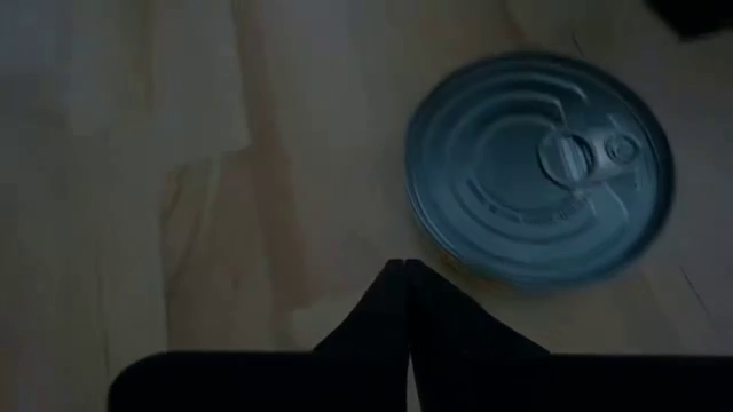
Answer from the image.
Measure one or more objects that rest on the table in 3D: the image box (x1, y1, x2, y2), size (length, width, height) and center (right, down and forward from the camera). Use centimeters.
metal tin can: [405, 53, 673, 288]; [10.2, 9.3, 1.9]; [6.7, -1.5, 14.7] cm

